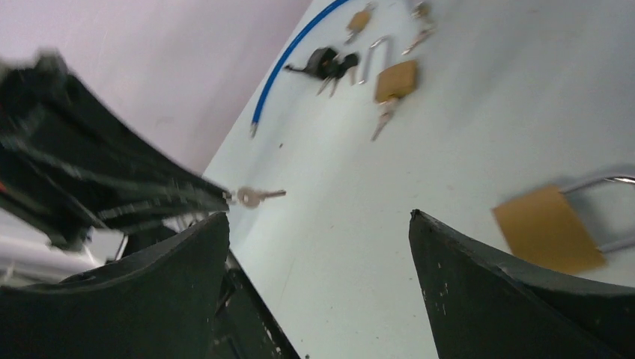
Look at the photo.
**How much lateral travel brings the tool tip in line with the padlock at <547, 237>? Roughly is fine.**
right: 7 inches

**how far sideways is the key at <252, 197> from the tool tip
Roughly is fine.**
left: 2 inches

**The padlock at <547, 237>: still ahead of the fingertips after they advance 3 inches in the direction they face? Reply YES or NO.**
NO

